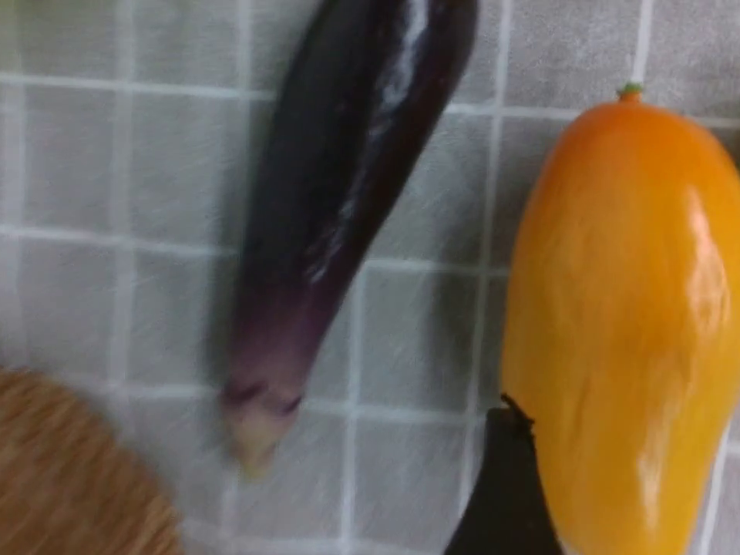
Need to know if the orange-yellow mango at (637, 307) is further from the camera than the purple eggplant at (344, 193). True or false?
False
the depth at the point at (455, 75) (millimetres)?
174 mm
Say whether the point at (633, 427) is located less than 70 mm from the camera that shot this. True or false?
False
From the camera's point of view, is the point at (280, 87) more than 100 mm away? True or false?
True
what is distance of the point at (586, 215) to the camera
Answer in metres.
0.146 m
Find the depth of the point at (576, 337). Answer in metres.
0.148 m
